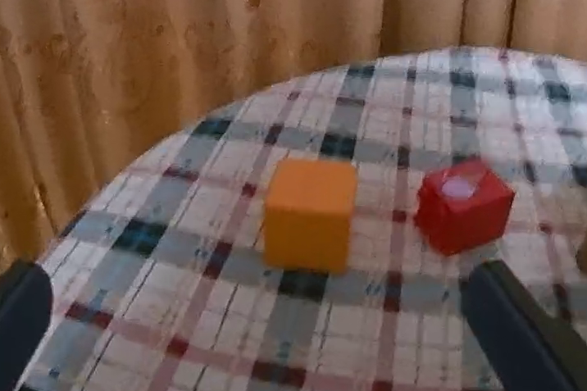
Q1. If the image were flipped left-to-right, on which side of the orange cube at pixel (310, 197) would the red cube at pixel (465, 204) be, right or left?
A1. Left.

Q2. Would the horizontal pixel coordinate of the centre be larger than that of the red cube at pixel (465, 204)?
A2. No.

